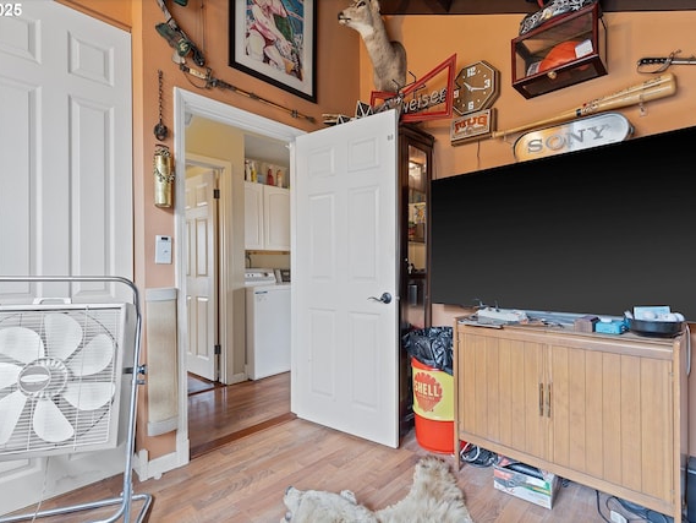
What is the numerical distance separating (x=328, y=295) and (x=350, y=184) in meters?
0.81

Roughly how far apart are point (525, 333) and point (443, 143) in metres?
1.56

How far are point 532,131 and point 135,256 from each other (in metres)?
2.47

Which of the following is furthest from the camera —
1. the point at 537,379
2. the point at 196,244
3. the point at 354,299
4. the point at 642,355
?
the point at 196,244

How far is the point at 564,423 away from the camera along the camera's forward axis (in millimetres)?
1623

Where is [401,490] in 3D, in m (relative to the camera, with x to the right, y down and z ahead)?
(0.28, 1.19, 1.83)

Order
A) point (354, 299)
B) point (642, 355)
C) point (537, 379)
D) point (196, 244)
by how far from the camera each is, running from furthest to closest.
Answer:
point (196, 244)
point (354, 299)
point (537, 379)
point (642, 355)

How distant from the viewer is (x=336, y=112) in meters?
3.11

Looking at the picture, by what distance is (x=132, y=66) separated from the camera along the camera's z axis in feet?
6.74

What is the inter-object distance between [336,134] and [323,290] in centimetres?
113

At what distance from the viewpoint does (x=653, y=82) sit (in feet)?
5.69

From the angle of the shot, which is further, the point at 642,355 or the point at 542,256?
the point at 542,256

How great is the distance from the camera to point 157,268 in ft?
6.72

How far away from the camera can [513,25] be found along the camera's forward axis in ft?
7.53

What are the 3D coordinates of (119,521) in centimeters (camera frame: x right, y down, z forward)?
(-104, 118, 165)

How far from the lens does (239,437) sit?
2442 mm

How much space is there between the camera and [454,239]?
7.31 ft

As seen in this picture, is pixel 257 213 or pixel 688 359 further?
pixel 257 213

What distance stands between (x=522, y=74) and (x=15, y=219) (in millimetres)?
2822

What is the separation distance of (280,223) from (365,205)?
215cm

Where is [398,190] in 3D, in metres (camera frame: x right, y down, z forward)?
(0.32, -0.45, 2.25)

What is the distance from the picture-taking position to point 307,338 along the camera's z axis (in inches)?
107

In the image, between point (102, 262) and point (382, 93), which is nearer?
point (102, 262)
